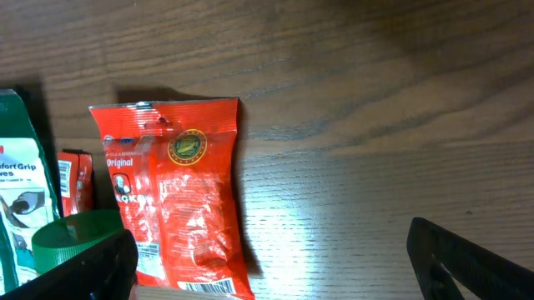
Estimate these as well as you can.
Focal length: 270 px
Q1. Would the red snack bag located at (75, 163) go between two walls 1 centimeter apart? (yes/no)
A1. no

Q2. Longest side of the red snack bag located at (75, 163) — how long in cm?
A2. 5.4 centimeters end to end.

Q3. Quick one: depth of the red snack bag located at (75, 163) in cm?
A3. About 24.1 centimeters from the camera.

Q4. What's the straight distance from the red snack bag located at (75, 163) over to the mint-green packet located at (28, 200) in cm?
A4. roughly 6.1 centimeters

